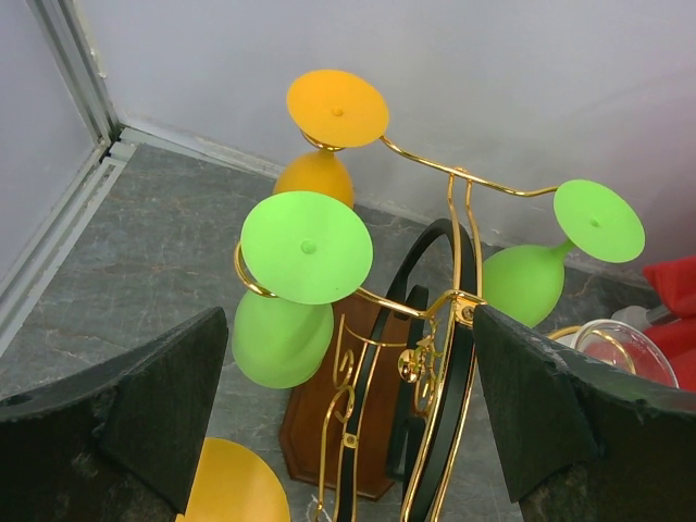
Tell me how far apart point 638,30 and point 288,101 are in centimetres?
29.7

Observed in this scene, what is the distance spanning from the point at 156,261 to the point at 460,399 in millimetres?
427

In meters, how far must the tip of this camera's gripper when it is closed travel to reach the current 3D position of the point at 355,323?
0.366

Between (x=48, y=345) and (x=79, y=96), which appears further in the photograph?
(x=79, y=96)

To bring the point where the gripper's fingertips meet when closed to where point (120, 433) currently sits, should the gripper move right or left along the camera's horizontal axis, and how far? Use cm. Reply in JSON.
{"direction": "left", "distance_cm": 4.2}

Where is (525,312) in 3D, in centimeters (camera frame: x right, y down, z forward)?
(15.6, 4.8, 38.6)

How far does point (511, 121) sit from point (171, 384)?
1.445 ft

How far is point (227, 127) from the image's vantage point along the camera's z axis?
567 mm

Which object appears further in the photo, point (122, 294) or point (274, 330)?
point (122, 294)

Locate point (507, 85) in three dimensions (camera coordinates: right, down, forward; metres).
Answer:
(0.150, -0.172, 0.415)

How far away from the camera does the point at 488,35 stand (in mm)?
379

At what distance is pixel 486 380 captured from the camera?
133mm

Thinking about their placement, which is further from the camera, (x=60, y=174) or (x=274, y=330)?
(x=60, y=174)

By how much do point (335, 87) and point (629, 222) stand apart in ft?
0.813

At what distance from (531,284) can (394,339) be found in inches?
7.34

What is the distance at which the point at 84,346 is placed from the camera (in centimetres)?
45.0

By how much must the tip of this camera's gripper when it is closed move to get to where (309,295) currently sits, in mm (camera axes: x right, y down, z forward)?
(-21, -1, 74)

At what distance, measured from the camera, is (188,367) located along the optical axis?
11.3cm

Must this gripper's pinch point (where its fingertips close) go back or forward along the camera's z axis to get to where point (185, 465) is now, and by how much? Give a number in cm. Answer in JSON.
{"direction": "back", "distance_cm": 3.8}

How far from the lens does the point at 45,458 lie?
0.061 metres

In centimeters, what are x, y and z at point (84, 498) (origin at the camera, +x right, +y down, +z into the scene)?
(-4.6, 4.0, 7.1)

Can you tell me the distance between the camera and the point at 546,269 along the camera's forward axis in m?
0.367

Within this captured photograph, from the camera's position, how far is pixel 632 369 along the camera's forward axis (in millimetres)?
259

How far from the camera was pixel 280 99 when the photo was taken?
0.501 metres

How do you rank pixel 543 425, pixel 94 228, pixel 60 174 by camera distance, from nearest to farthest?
pixel 543 425 < pixel 94 228 < pixel 60 174

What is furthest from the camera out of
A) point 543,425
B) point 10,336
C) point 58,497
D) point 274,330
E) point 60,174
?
point 60,174

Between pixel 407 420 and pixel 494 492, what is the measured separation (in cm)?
29.1
